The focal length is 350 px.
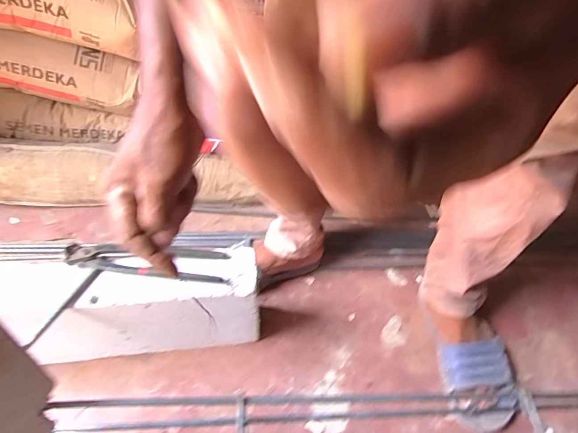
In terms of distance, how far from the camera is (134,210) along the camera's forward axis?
254 mm

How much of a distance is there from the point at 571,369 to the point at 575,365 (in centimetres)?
1.5

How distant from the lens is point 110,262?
48.3 centimetres

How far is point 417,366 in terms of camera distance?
62.1 cm

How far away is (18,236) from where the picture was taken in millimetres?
788

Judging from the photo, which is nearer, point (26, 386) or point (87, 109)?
point (26, 386)

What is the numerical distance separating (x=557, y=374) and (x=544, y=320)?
10.1cm

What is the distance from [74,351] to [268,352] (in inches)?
12.92

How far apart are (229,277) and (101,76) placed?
675 mm

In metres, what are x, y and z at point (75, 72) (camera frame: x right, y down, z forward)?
(-0.513, -0.347, 0.816)

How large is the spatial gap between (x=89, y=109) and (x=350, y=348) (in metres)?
0.86

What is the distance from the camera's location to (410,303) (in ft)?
2.32

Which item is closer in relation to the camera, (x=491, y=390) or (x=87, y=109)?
(x=491, y=390)

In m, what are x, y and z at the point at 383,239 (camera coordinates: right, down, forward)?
(0.226, 0.057, 0.843)

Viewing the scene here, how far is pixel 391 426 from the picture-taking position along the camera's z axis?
0.55 meters

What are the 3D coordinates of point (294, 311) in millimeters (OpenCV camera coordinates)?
(11, 186, 681)

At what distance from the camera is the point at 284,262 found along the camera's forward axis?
673 millimetres

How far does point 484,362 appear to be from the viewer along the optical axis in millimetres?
582

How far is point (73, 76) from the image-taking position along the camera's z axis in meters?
0.81

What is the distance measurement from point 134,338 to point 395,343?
459 mm

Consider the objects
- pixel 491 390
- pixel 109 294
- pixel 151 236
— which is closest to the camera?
pixel 151 236

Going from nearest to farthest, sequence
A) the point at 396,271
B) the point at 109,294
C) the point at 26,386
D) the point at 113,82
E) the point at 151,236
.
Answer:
the point at 151,236 < the point at 26,386 < the point at 109,294 < the point at 396,271 < the point at 113,82

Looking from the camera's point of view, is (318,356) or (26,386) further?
(318,356)
